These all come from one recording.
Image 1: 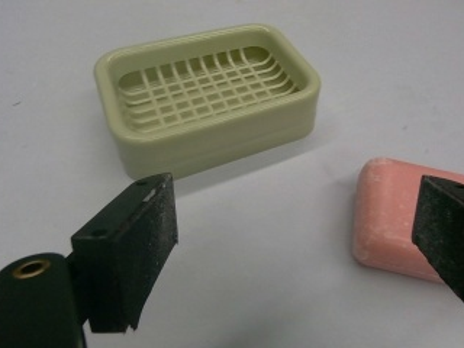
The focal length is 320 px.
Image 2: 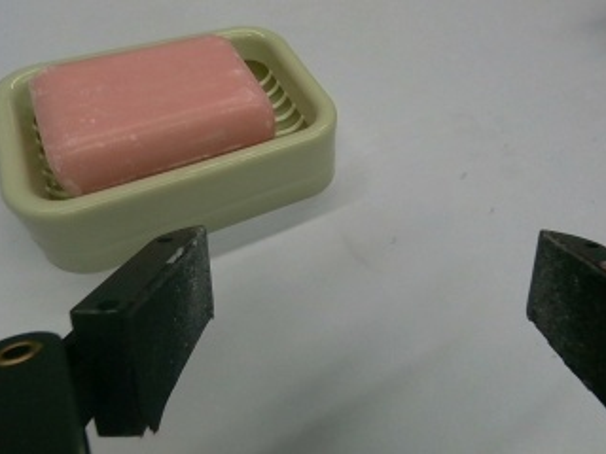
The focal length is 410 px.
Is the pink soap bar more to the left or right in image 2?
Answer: left
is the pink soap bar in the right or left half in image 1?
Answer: right
